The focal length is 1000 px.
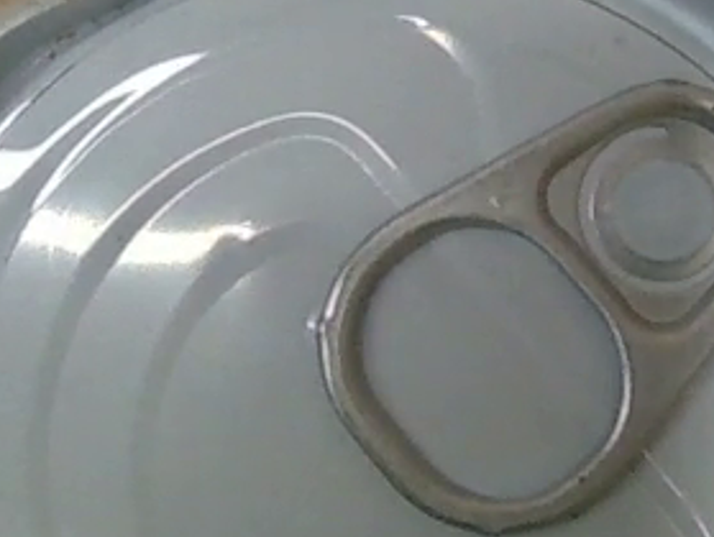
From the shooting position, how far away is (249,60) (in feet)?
0.240

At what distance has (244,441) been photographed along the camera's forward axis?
0.069 metres

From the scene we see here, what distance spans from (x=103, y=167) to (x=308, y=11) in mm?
19

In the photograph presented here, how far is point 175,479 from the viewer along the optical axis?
0.069 m

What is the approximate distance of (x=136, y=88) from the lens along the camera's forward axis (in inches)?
2.86

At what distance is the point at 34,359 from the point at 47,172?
0.043 feet

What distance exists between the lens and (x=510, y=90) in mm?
72

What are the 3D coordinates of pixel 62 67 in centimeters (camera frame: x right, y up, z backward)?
(-2.2, 1.5, -7.3)

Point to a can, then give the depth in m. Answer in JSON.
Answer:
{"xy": [390, 374], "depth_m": 0.069}

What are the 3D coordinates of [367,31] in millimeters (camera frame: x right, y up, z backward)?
(1, 18, -73)

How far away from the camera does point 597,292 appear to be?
67mm

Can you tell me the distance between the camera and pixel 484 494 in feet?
0.220

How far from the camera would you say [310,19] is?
73mm

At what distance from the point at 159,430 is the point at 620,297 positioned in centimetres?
3.2

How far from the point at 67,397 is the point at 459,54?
37mm
